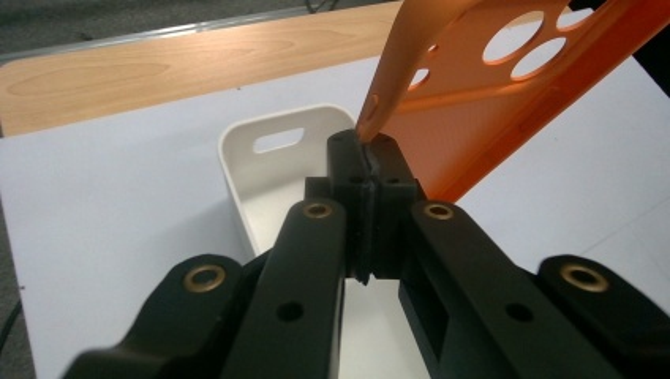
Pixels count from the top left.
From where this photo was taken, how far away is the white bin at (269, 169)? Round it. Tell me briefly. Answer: Roughly 0.29m.
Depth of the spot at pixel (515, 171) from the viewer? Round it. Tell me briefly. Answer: The camera is 0.38m from the spot at pixel (515, 171).
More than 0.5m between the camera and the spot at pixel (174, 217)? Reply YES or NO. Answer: NO
